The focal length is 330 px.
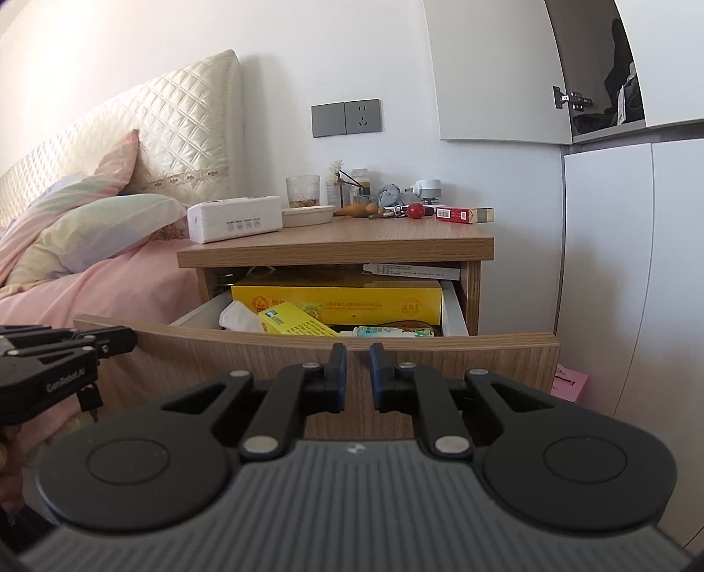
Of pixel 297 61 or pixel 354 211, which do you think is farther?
pixel 297 61

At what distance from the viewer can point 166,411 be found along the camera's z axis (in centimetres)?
6.3

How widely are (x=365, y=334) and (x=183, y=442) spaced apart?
31.6cm

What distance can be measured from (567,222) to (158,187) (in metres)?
1.041

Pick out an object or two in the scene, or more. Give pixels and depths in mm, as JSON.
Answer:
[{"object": "light wooden bedside drawer", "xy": [317, 352], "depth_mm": 154}]

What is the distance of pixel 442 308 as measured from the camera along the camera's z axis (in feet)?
1.236

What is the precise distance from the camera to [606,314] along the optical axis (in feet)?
1.713

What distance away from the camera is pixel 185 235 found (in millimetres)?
616

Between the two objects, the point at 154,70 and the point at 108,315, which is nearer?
the point at 108,315

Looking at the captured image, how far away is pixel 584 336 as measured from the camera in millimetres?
614

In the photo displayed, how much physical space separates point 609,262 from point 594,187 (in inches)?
6.51

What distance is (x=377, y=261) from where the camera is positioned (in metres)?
0.353

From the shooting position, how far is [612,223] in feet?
1.613

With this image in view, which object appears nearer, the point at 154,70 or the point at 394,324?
the point at 394,324

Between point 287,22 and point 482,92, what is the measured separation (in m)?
0.553

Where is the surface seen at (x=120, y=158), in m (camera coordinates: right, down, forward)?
(-0.616, -0.296, 0.649)

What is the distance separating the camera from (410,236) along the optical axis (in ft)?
1.189

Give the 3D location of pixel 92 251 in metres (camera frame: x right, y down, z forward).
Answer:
(-0.441, -0.034, 0.412)
